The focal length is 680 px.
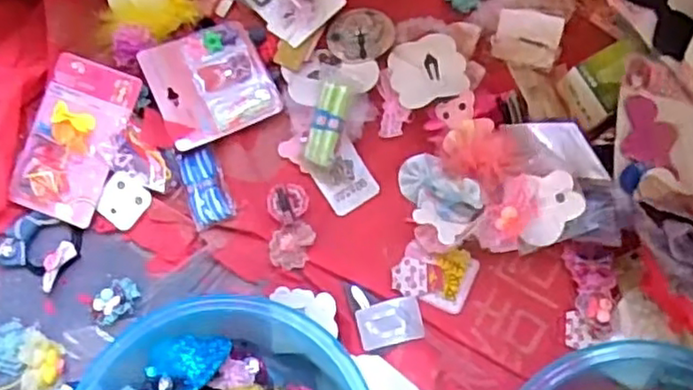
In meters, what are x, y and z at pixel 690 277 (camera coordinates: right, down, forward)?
(0.242, 0.058, 0.479)

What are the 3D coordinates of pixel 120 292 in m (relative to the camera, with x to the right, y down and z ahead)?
(-0.190, 0.082, 0.572)

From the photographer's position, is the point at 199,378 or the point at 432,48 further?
the point at 432,48

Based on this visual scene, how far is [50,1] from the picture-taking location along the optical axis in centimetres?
60.8

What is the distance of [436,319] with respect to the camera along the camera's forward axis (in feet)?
1.904

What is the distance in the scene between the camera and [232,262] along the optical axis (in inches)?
23.08

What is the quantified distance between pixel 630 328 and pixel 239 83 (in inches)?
15.66

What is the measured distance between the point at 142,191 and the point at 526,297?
0.345 metres

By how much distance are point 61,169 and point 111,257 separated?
86 millimetres

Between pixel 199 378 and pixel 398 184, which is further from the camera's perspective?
pixel 398 184

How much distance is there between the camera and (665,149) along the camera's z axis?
1.863 ft

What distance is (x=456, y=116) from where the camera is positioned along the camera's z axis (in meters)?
0.564

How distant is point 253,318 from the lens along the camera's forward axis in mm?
566

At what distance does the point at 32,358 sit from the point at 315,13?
1.222 feet

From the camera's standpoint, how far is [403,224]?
59.8 cm

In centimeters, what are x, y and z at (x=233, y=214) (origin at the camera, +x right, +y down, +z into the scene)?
(-9.7, 1.6, 58.5)

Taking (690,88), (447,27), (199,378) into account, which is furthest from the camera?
(447,27)

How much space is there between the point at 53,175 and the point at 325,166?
0.761 feet

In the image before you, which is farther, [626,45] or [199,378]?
[626,45]

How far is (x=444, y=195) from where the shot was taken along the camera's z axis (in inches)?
22.47

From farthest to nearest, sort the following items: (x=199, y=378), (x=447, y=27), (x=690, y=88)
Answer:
(x=447, y=27)
(x=690, y=88)
(x=199, y=378)

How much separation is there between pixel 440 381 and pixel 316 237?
0.158 metres

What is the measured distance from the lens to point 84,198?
58.6 cm
